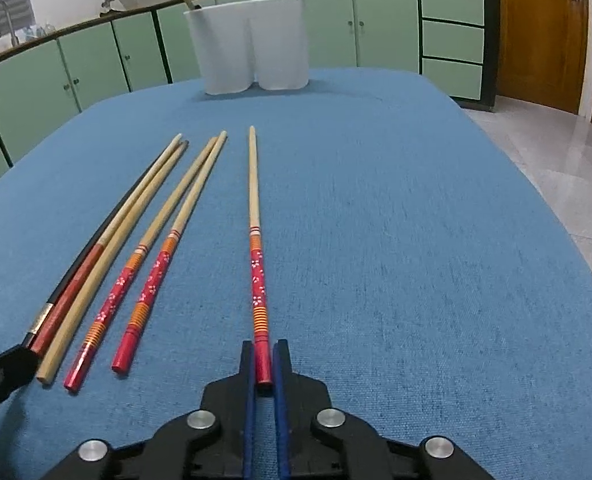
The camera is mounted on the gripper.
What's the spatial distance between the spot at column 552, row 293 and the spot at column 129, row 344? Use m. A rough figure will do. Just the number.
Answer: 0.20
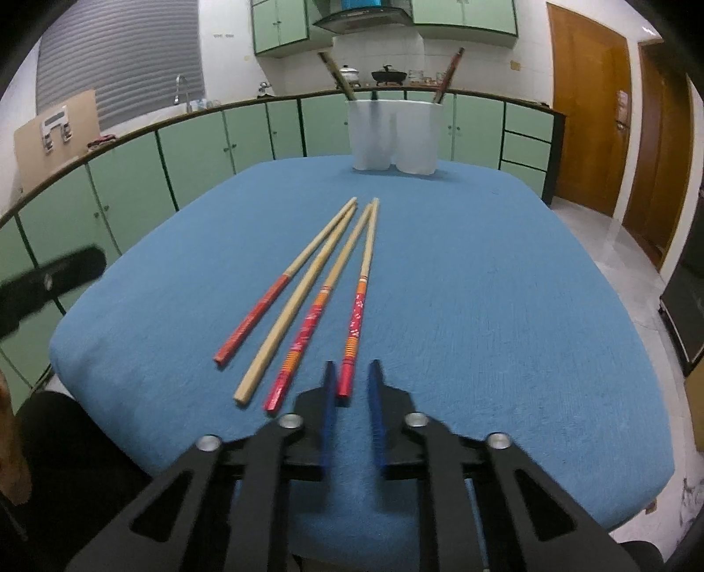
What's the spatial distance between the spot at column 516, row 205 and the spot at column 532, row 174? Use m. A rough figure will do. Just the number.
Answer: 1.85
